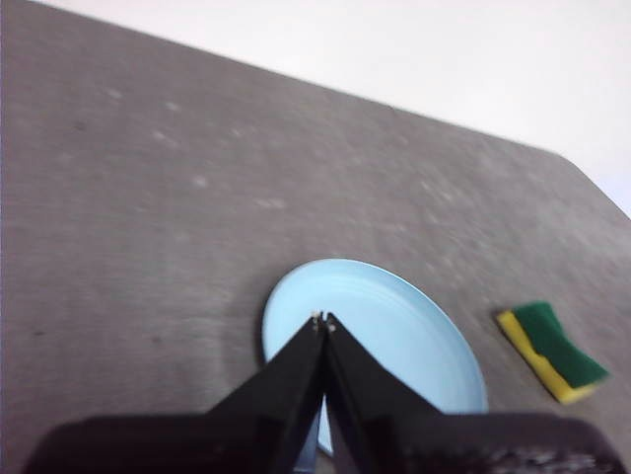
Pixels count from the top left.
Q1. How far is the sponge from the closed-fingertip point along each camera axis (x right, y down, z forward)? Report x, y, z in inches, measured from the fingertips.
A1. (9.6, 4.2, 12.4)

